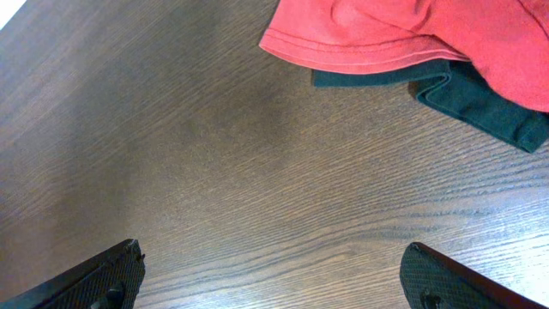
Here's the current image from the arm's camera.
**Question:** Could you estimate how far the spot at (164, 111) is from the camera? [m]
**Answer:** 0.287 m.

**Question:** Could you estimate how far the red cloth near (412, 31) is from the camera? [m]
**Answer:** 0.191 m.

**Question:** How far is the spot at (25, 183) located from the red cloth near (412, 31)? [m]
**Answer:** 0.499 m.

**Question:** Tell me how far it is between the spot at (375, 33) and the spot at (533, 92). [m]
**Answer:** 0.102 m.

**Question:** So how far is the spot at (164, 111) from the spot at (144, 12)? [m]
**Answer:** 0.109 m.

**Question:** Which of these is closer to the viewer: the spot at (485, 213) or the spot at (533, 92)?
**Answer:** The spot at (533, 92).

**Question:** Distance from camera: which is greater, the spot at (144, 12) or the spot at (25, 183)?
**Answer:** The spot at (25, 183).

